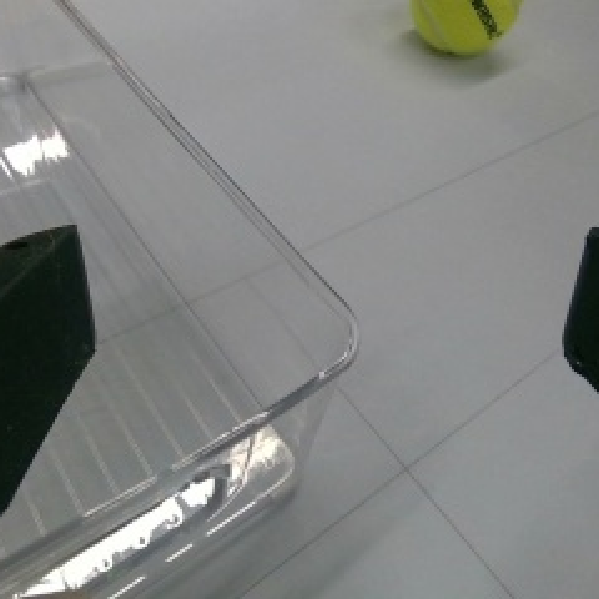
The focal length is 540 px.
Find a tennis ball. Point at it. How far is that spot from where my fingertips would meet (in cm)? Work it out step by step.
Where the fingertips would meet: pixel (318, 276), depth ≈ 10.8 cm
Tennis ball: pixel (450, 33), depth ≈ 31.5 cm
Ahead = object depth − fingertip depth = 31.5 − 10.8 = 20.7 cm
Right of the fingertips ≈ 8.6 cm
Down from the fingertips ≈ -15.1 cm
Straight-line distance = √(ahead² + right² + down²) = √(20.7² + 8.6² + (-15.1)²) = 27.0 cm
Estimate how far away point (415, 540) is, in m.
0.15
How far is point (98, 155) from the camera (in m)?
0.24
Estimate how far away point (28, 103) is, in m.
0.26
